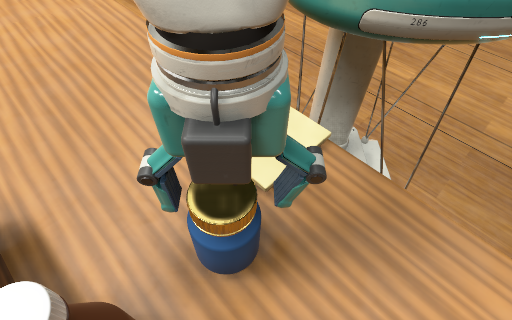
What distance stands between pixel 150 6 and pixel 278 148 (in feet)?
0.31

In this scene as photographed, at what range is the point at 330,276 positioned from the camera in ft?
0.89

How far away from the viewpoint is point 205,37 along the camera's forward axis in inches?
4.56

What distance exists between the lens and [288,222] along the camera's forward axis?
0.30 m

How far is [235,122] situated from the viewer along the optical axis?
0.461 ft

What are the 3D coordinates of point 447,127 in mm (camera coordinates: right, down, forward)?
(1003, -170, 1578)

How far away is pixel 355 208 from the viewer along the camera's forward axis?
1.035 feet

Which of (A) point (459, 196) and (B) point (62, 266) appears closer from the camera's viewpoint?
(B) point (62, 266)

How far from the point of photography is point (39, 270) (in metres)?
0.27

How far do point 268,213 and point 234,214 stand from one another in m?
0.11

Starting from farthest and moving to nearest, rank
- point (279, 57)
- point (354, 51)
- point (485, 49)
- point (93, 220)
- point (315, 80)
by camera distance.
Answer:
point (485, 49) → point (315, 80) → point (354, 51) → point (93, 220) → point (279, 57)

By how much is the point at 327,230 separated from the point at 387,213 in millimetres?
69

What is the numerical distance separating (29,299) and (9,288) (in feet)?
0.04

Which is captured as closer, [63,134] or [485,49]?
[63,134]

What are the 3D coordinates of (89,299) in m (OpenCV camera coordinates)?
(-0.140, 0.117, 0.253)

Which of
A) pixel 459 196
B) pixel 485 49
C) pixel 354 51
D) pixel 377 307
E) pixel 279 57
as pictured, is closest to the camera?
pixel 279 57

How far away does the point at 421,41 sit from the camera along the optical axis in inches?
18.45

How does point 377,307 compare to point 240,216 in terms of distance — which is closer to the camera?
point 240,216

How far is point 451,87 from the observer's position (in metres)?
1.79

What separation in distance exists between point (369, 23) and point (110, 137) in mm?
395

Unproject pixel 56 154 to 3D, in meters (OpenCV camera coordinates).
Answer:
(-0.232, -0.006, 0.350)

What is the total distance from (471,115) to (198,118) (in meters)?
1.94

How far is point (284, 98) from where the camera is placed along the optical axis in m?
0.14
